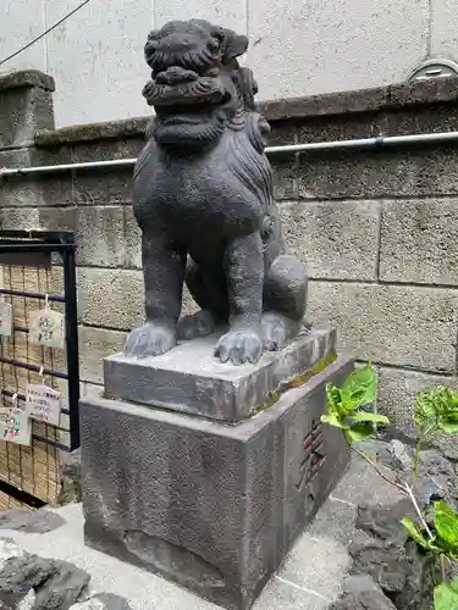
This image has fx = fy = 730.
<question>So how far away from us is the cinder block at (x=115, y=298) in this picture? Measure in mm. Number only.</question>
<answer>2417</answer>
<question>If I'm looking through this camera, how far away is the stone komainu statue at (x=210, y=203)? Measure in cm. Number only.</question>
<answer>126.1</answer>
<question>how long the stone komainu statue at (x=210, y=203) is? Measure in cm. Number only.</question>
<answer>61.3</answer>
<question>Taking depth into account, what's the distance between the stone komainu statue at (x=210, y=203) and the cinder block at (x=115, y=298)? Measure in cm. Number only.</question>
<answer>121.6</answer>
